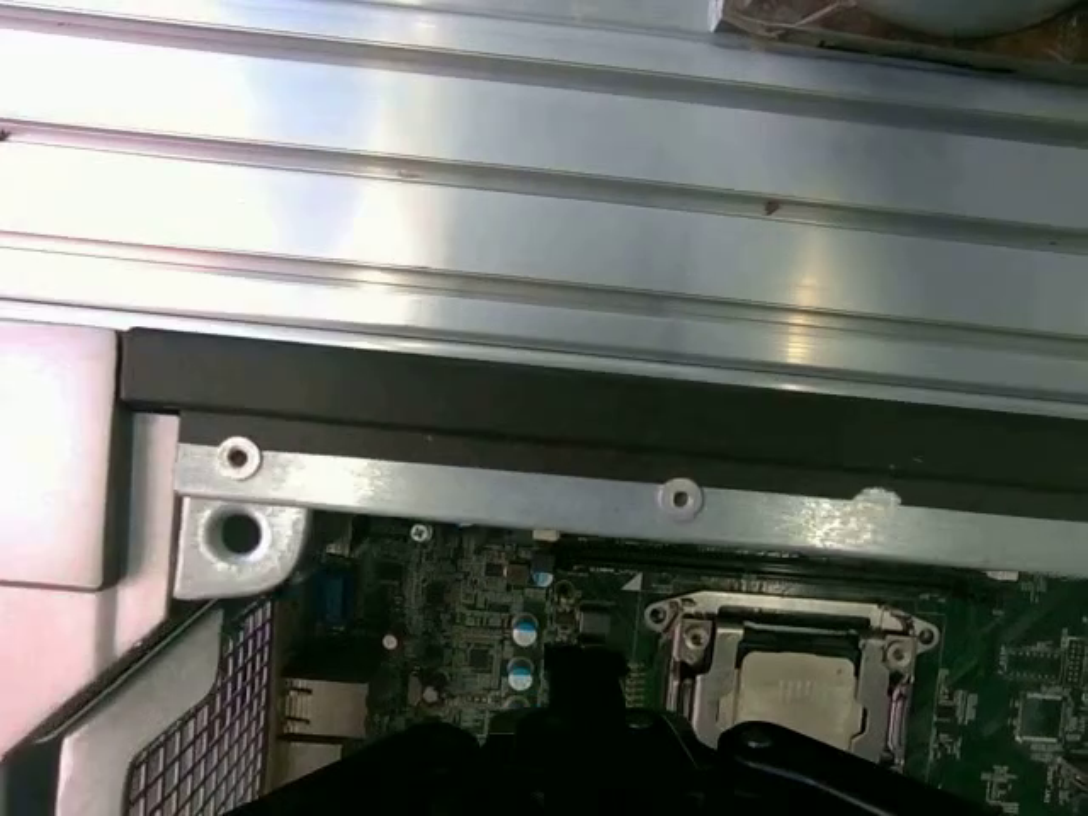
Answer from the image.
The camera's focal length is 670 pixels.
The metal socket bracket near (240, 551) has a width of 14 mm.
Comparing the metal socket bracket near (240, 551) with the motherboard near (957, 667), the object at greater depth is the motherboard.
